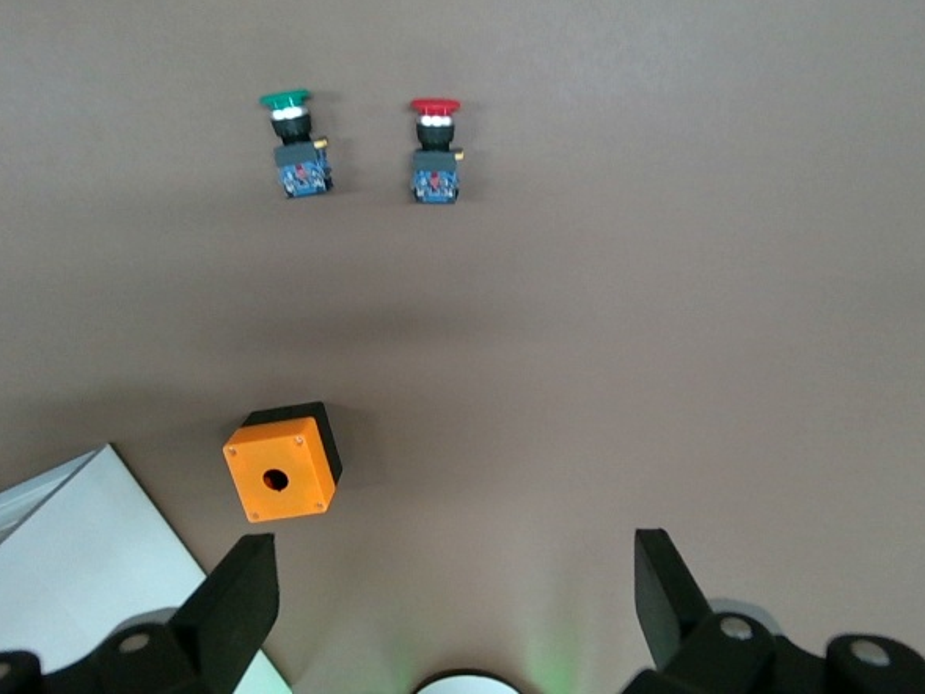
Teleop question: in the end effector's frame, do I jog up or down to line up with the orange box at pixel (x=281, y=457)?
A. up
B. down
B.
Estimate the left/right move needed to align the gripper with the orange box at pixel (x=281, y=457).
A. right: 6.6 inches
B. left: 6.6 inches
B.
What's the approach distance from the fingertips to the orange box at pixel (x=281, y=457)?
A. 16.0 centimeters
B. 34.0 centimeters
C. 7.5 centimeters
B.
